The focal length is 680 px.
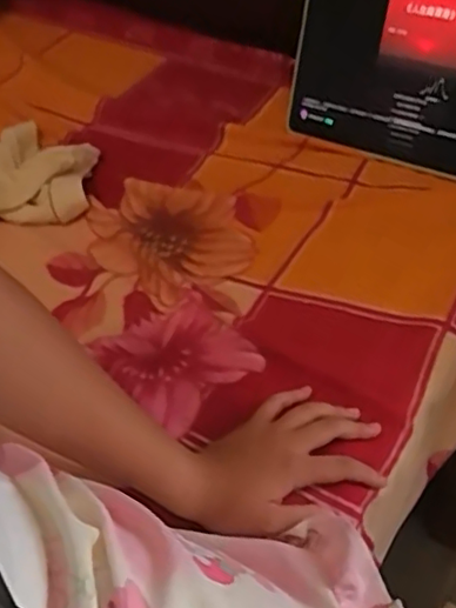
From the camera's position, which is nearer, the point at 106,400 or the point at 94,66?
the point at 106,400

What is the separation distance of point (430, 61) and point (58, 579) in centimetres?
58.4

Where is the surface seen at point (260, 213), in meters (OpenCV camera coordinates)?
(0.034, -0.089, 0.689)

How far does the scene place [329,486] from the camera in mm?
477

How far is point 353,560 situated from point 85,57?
0.80 metres

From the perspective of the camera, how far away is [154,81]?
3.015ft

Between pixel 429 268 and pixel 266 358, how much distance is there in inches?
7.44

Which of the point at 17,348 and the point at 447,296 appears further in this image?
the point at 447,296

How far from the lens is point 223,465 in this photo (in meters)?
0.46

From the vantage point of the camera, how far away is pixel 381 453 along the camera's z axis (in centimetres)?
49.5

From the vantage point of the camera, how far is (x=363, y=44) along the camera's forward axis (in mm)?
726

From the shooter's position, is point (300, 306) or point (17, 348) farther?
point (300, 306)

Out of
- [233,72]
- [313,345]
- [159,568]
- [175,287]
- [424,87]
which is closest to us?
[159,568]

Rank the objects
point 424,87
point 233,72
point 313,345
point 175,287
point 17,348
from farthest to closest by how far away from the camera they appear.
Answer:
point 233,72 > point 424,87 > point 175,287 > point 313,345 > point 17,348

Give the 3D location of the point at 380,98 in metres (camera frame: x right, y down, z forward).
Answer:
(0.163, -0.216, 0.726)

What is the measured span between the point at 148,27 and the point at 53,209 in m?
0.39

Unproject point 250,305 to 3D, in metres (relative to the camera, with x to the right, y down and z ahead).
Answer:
(0.022, 0.002, 0.612)

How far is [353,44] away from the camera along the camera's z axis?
0.73 metres

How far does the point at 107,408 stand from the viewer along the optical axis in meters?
0.43

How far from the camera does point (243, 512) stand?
448mm

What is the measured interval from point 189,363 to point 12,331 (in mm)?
206

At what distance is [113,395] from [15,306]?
8.3 cm

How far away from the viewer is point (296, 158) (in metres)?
0.75
